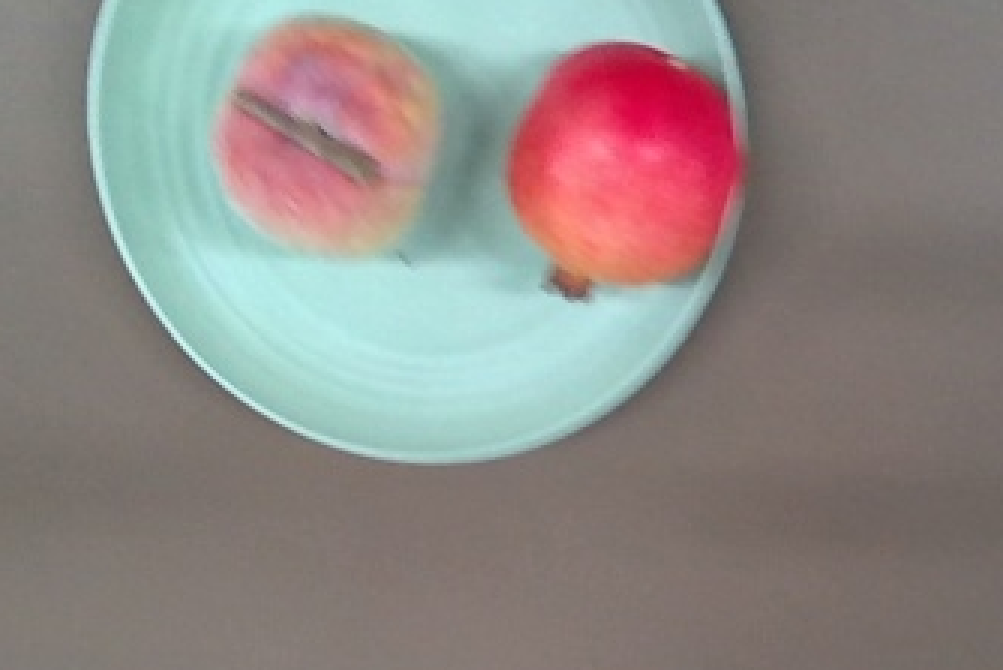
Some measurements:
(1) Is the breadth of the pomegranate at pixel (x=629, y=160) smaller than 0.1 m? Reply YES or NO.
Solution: YES
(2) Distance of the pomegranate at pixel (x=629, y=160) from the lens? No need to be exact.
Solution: 14 in
